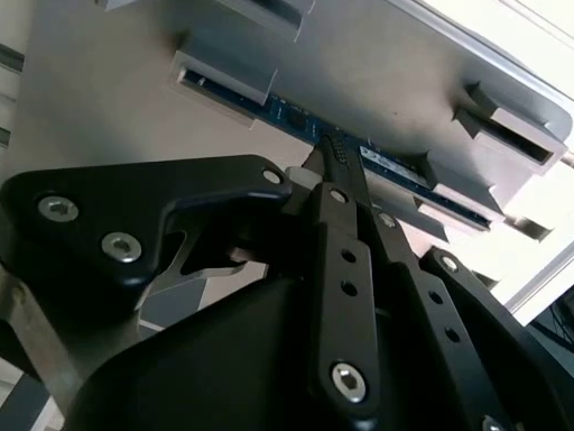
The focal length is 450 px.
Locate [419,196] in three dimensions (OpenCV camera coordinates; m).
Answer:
(0.052, -0.007, 0.173)

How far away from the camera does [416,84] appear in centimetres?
17.6

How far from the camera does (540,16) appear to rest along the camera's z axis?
0.533ft

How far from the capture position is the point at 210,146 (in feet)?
0.647

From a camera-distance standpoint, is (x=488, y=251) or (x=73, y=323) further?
(x=488, y=251)

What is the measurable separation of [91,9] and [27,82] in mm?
45

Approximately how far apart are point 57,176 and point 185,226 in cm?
2.7

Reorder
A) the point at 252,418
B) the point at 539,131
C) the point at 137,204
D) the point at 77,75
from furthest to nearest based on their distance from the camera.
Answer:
1. the point at 77,75
2. the point at 539,131
3. the point at 137,204
4. the point at 252,418

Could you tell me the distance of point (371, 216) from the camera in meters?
0.126

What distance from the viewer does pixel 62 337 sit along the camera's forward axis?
7.1cm

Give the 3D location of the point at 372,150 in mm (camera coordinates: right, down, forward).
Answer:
(35, -27, 182)

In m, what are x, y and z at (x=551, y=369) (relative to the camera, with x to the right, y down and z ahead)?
(0.055, 0.032, 0.092)

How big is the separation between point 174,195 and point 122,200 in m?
0.011

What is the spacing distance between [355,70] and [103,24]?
0.330ft

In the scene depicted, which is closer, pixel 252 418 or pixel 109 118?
pixel 252 418

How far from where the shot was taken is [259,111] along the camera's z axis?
16.1 centimetres

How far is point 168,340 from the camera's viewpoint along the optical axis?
0.227ft

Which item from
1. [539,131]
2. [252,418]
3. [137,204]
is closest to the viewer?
[252,418]

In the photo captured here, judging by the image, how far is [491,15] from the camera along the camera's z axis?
6.43 inches

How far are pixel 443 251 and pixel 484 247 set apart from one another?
0.115 metres

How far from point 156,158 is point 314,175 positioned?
0.299 ft

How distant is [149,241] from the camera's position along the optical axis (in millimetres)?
81

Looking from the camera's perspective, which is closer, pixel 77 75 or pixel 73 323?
pixel 73 323
